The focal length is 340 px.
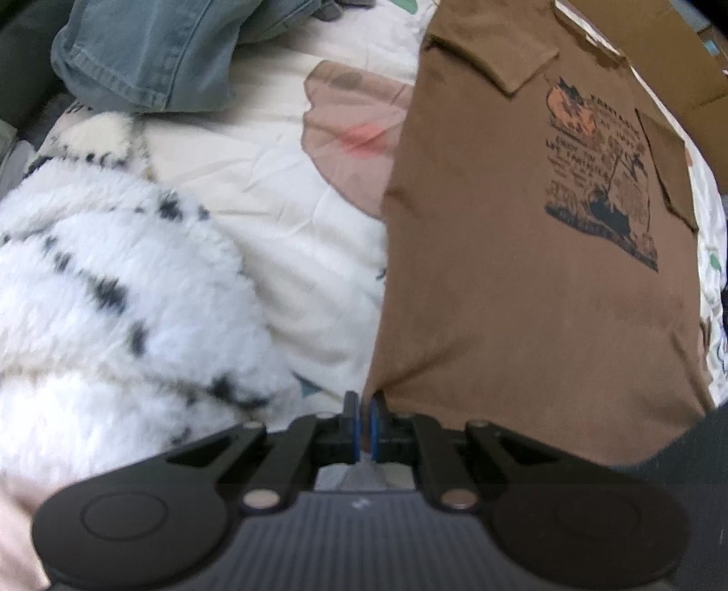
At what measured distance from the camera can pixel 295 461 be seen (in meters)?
0.076

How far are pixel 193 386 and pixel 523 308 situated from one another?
25.1 cm

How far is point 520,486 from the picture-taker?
6.1cm

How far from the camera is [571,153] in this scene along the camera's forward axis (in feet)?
0.917

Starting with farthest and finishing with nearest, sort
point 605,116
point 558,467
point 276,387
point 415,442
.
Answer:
point 605,116
point 276,387
point 415,442
point 558,467

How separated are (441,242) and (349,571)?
9.72 inches

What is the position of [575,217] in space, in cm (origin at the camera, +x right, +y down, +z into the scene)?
(21.0, -10.2, 27.6)

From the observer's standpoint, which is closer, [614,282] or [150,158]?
[150,158]

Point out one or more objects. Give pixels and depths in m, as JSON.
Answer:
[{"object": "fluffy white spotted garment", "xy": [113, 296], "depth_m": 0.117}, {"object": "brown T-shirt", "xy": [523, 282], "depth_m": 0.265}]

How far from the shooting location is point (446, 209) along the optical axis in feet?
0.854

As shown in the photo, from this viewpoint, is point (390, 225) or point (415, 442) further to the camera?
point (390, 225)

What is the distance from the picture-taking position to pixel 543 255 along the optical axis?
26.8 cm

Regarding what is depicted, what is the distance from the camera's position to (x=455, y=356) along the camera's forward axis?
0.829 feet

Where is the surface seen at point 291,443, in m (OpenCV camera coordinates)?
(-0.020, 0.034, 0.087)

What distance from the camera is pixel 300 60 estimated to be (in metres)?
0.244

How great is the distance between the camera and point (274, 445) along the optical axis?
86mm

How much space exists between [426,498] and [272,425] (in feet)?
0.471

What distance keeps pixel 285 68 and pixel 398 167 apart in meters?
0.148
